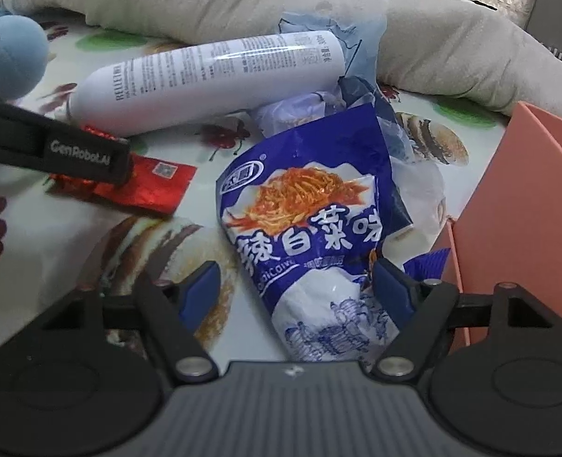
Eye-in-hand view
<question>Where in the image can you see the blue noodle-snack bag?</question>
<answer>(314,223)</answer>
